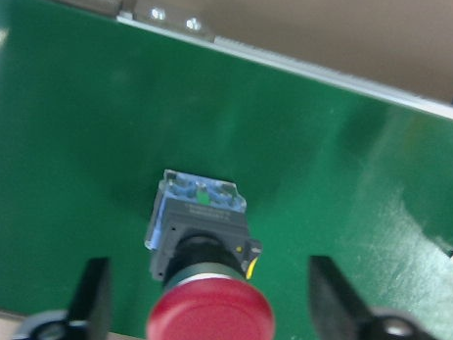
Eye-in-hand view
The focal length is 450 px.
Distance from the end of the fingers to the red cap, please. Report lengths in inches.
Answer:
0.7
